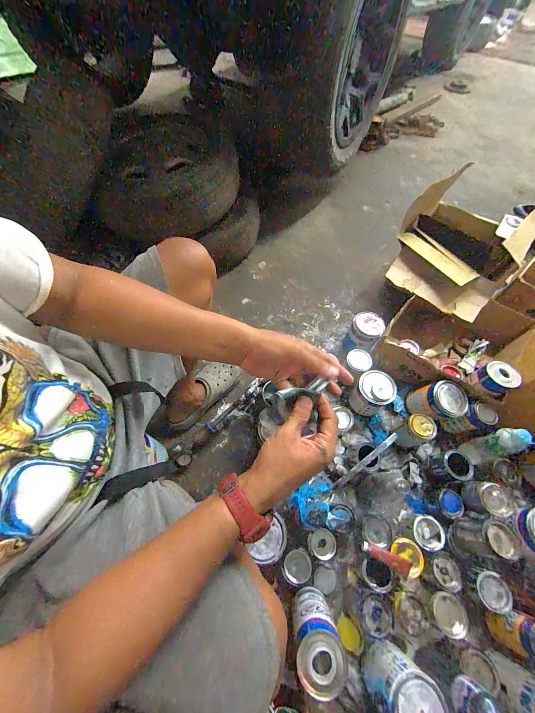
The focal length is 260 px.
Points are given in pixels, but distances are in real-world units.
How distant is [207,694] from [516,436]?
2.505 ft

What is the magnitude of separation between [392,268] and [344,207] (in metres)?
0.683

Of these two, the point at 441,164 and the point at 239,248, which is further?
the point at 441,164

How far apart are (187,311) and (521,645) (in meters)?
0.895

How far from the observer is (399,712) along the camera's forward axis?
440 millimetres

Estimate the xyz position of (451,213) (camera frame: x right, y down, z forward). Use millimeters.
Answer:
(709, -552, 994)

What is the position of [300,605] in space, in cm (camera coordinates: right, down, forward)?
(6.7, 51.1, 53.0)

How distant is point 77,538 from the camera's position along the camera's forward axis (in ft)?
1.084

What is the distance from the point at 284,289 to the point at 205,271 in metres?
0.617

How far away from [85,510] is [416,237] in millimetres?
1162

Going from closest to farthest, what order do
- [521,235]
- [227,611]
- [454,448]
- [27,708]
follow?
[27,708]
[227,611]
[454,448]
[521,235]

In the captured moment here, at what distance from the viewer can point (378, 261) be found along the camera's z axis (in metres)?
1.195

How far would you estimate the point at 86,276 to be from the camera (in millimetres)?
317

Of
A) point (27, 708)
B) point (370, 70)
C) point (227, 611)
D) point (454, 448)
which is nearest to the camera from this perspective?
point (27, 708)

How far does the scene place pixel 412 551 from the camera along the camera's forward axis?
0.610 m

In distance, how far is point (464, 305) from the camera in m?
0.861

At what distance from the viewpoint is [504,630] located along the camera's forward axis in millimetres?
534

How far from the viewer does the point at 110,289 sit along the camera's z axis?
32.8 cm

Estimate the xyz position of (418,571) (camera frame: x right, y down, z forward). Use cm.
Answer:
(34.3, 48.8, 58.7)

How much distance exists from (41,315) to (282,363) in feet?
0.985

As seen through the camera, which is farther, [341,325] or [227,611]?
[341,325]

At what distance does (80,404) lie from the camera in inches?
13.46

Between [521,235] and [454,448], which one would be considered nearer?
[454,448]
